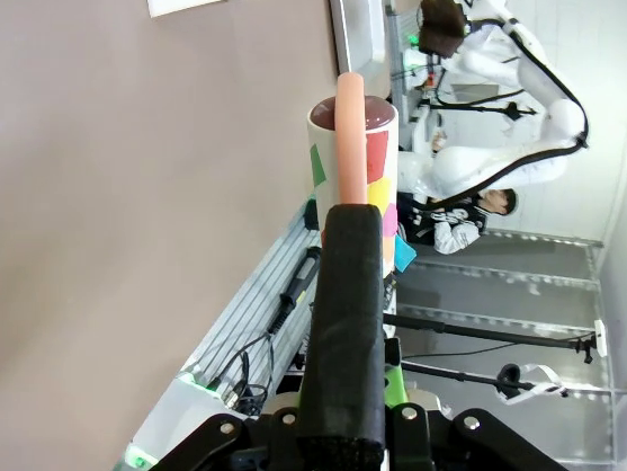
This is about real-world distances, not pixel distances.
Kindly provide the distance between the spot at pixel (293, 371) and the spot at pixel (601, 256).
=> 4.04 meters
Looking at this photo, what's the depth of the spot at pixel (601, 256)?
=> 3.60 meters
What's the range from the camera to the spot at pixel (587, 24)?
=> 2.73 meters
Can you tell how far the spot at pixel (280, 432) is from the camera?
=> 0.09 meters
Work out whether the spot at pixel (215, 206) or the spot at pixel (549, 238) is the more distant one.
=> the spot at pixel (549, 238)
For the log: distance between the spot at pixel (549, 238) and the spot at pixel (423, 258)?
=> 1.53 meters
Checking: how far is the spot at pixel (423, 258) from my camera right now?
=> 4.10 meters
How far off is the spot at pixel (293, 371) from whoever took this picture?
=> 1.04 meters
